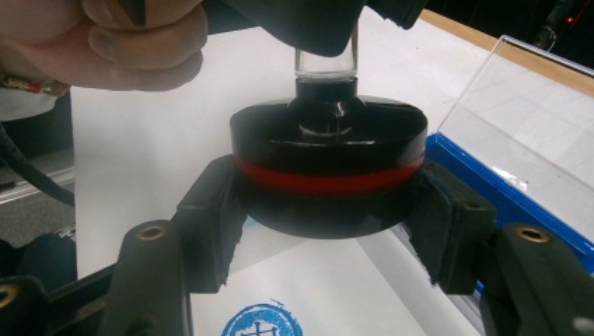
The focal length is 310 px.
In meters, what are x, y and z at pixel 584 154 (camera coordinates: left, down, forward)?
(-0.253, -0.012, 0.264)

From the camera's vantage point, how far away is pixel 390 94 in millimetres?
325

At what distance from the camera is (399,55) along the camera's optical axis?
1.283 feet

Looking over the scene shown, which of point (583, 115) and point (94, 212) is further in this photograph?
point (583, 115)

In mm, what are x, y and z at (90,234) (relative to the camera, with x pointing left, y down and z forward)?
(136, 44, 201)

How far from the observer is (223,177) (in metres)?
0.09

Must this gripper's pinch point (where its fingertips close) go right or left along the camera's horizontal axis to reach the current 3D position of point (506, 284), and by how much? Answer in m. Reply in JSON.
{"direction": "right", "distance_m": 0.037}

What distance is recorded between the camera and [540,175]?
245 millimetres

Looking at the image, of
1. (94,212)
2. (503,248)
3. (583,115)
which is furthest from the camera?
(583,115)

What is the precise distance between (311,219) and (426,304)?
0.434 ft

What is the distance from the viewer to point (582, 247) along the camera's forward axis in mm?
180

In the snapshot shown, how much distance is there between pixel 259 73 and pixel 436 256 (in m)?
0.31

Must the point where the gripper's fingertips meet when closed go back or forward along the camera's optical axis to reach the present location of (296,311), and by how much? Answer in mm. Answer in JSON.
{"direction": "forward", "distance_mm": 55}

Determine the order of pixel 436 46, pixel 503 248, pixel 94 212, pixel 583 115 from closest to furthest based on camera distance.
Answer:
1. pixel 503 248
2. pixel 94 212
3. pixel 583 115
4. pixel 436 46

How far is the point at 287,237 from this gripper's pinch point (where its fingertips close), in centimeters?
9.7

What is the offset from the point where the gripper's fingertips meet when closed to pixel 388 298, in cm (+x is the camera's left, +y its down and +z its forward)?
(-4.4, 6.6, 6.1)

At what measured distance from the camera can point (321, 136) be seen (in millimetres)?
76

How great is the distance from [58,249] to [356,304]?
0.24m

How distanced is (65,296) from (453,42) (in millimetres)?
496

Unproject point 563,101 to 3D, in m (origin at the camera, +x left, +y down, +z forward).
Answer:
(-0.288, -0.073, 0.324)

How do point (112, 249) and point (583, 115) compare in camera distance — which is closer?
point (112, 249)

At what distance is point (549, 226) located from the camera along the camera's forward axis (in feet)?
0.63

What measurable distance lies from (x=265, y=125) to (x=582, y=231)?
24.6 cm

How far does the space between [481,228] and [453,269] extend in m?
0.01

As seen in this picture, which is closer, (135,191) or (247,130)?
(247,130)

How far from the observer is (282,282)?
0.18 m

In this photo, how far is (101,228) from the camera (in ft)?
0.67
